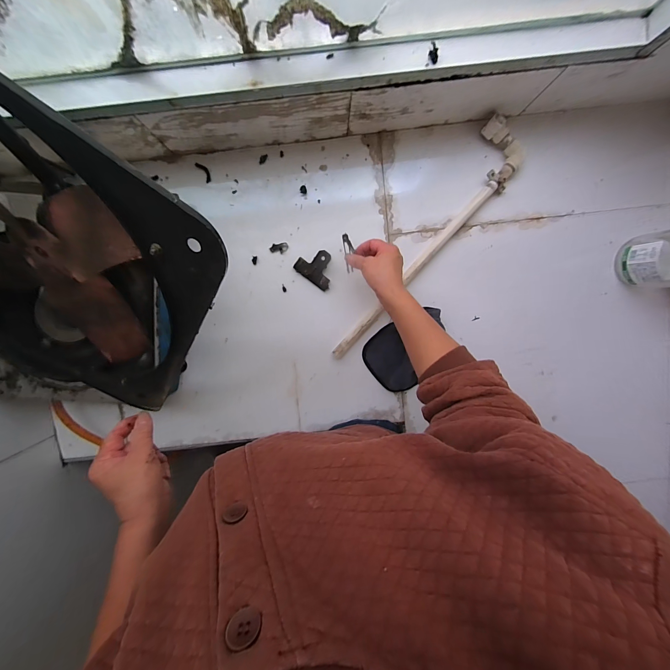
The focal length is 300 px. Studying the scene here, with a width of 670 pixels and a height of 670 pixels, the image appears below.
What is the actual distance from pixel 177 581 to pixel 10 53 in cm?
62.6

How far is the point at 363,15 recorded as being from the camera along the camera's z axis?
14.84 inches

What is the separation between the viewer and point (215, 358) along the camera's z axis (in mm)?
632

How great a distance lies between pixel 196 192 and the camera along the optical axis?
579 mm

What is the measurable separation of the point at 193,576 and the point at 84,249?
13.90 inches

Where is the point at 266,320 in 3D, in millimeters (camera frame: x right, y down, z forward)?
(-145, -32, 627)

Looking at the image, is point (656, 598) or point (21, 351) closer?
point (656, 598)

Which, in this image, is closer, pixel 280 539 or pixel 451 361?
pixel 280 539

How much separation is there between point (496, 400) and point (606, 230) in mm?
567

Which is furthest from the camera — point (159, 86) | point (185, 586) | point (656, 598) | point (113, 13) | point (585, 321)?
point (585, 321)

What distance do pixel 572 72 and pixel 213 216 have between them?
65.4cm

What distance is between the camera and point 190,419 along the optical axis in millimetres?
642

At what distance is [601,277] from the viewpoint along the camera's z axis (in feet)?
2.091

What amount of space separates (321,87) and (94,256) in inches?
15.30

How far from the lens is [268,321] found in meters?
0.627

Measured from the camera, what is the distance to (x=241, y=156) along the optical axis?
0.581m

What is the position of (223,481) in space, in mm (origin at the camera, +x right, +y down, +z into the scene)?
(-100, 131, 265)

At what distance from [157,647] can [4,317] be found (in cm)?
59.4

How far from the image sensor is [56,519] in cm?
63.7

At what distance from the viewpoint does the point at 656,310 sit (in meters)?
0.640

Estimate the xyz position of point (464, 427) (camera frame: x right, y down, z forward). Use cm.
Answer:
(11.8, 8.4, 26.9)

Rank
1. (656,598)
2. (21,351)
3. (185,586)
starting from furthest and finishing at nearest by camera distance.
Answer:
1. (21,351)
2. (185,586)
3. (656,598)

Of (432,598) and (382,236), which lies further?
(382,236)
